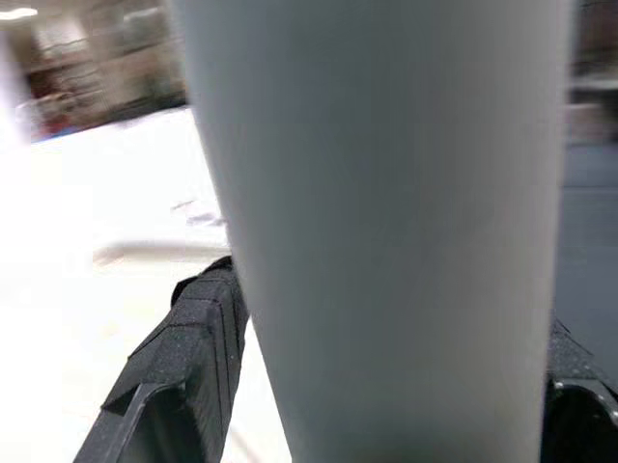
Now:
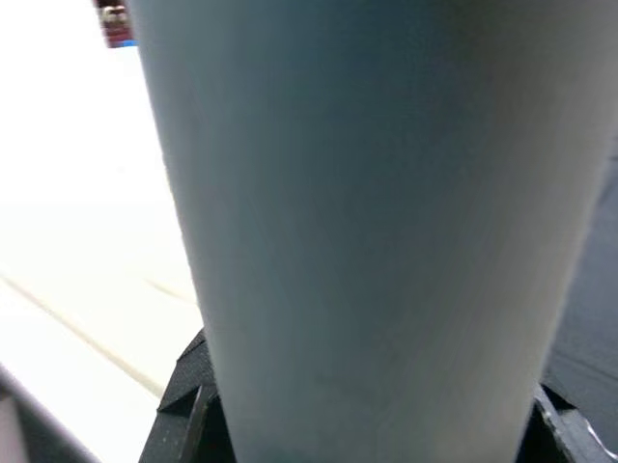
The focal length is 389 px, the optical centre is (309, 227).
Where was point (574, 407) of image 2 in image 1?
on the gripper
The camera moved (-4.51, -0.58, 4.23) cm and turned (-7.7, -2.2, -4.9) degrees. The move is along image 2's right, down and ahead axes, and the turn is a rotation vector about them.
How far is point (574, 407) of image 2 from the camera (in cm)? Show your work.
In image 1: it moves with the camera, so can't triangulate
Depth ≈ 6.4 cm
